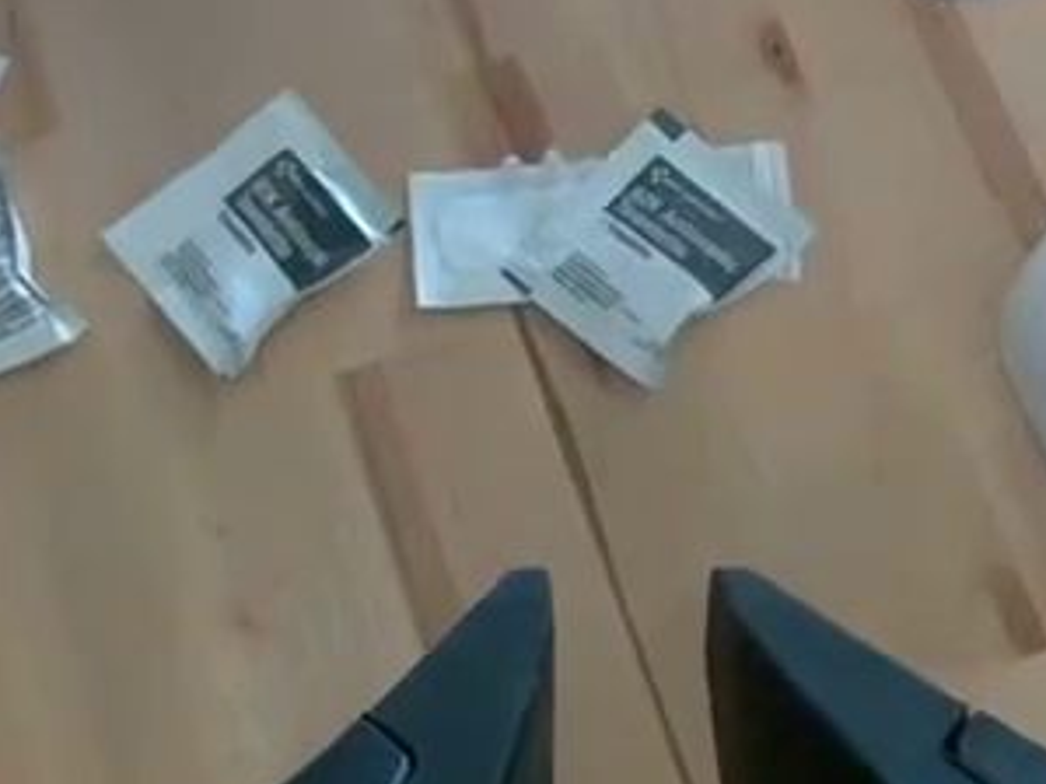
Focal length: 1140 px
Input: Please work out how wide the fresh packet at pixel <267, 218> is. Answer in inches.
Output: 2.2
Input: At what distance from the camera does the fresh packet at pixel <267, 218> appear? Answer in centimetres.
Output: 26.7
